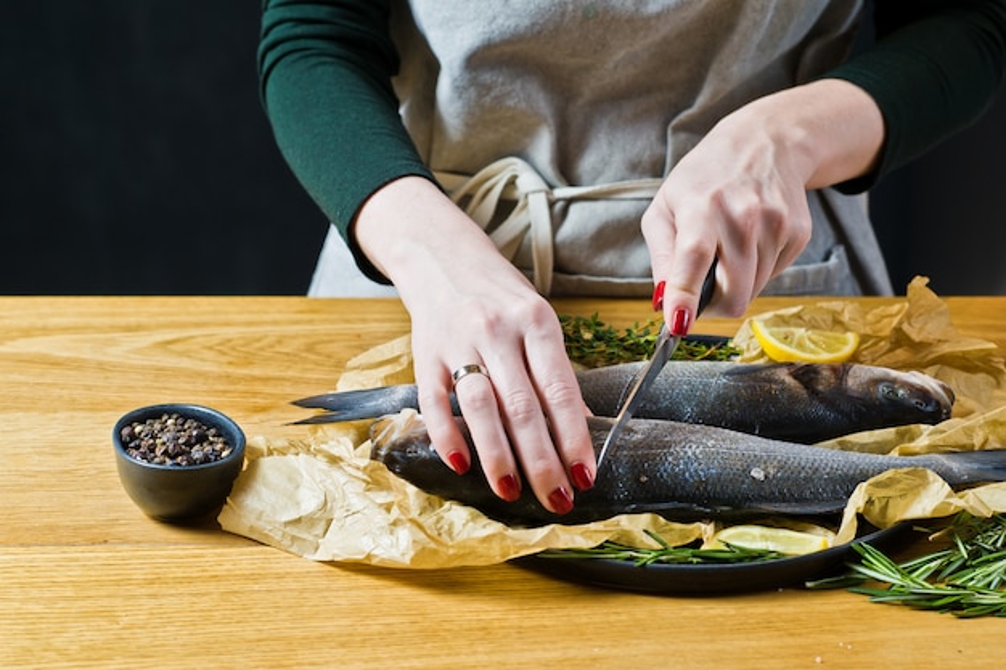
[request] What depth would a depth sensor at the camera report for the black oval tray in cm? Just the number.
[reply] 94.6
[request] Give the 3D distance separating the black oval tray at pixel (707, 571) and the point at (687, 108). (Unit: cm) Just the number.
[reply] 47.0
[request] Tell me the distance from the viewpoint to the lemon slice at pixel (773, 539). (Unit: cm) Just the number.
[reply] 98.2
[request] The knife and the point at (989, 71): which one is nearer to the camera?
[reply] knife
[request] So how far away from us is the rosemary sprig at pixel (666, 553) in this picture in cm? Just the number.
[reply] 96.5
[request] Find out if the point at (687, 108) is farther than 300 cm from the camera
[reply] No
